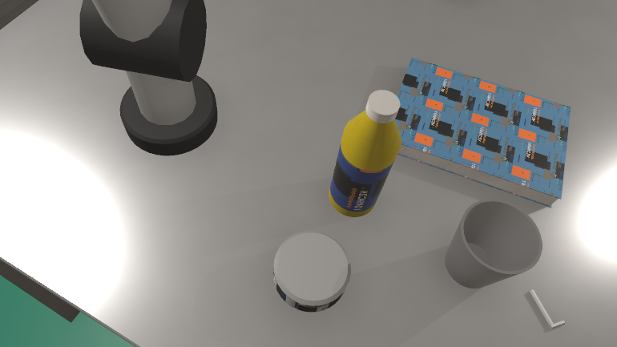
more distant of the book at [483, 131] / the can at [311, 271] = the book
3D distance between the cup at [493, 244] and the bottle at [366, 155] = 8.1 inches
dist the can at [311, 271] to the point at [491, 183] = 10.9 inches
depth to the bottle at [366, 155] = 18.6 inches
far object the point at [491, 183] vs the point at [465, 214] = the point at [491, 183]
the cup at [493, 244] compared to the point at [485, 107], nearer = the cup at [493, 244]
